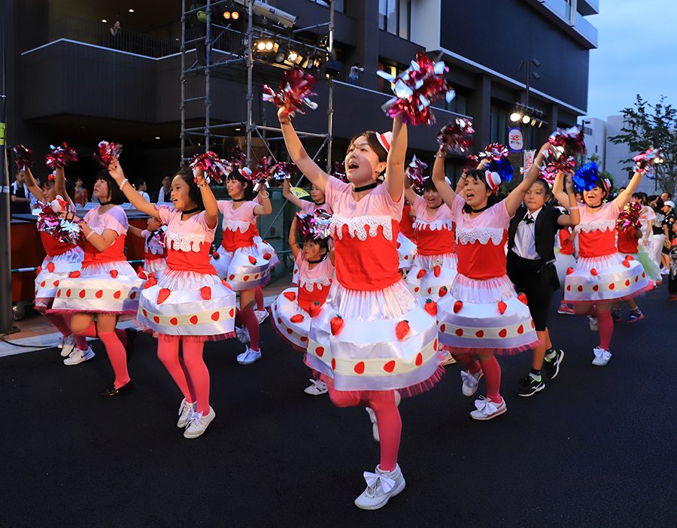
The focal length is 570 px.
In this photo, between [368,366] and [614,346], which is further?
[614,346]

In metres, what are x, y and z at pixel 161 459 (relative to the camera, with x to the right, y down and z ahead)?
(-1.16, 1.28, 3.75)

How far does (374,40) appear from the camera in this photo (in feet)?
71.2

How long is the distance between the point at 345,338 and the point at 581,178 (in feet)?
10.6

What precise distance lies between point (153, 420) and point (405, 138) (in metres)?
2.95

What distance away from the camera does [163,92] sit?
17.1 metres

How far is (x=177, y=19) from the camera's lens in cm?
1991

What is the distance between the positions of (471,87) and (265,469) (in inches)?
1086

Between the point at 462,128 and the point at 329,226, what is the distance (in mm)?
1138

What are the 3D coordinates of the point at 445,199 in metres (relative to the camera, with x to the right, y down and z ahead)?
(0.85, -0.51, 4.51)

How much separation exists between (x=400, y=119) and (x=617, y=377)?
4254 mm

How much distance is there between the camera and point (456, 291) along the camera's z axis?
4.47 meters

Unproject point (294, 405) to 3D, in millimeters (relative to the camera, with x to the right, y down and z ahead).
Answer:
(-367, 1176, 4762)

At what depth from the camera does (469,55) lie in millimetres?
27016

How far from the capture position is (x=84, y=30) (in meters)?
18.5

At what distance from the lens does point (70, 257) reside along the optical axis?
6004 mm

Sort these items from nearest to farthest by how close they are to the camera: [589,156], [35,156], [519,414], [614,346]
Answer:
[519,414], [614,346], [35,156], [589,156]

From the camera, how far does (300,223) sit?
5113mm

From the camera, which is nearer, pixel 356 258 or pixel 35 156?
pixel 356 258

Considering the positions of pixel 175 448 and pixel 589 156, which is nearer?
pixel 175 448

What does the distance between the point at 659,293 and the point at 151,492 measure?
34.6ft

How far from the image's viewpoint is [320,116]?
18953mm

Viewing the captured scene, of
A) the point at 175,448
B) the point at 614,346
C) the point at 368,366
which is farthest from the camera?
the point at 614,346
